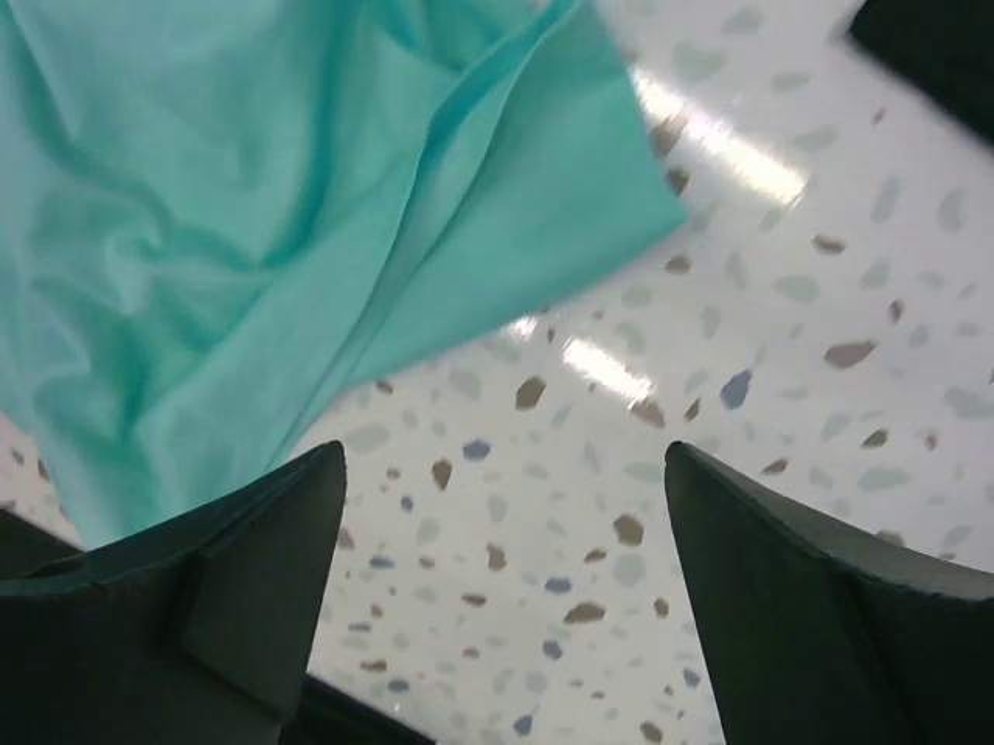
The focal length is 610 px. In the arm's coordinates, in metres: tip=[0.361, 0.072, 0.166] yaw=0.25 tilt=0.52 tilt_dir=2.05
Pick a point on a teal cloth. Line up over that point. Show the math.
Teal cloth: at (271, 200)
Where the gripper would land: (550, 299)
Offset right in the image ≈ -0.136 m
Offset up in the image ≈ 0.046 m
Image right, in the arm's axes = (cos(yaw), sin(yaw)) = (cos(0.25), sin(0.25)) = (0.969, 0.247)
Image up, in the arm's axes = (-sin(yaw), cos(yaw)) = (-0.247, 0.969)
Move = offset right * image right + offset up * image up = -0.136 * (0.969, 0.247) + 0.046 * (-0.247, 0.969) = (-0.143, 0.011) m
New position = tip + move = (0.361, 0.072) + (-0.143, 0.011) = (0.218, 0.083) m
Length of the move = sqrt((-0.143)^2 + 0.011^2) = 0.143 m
Lined up to begin with (within 0.02 m)? 0.143 >= 0.02, so no
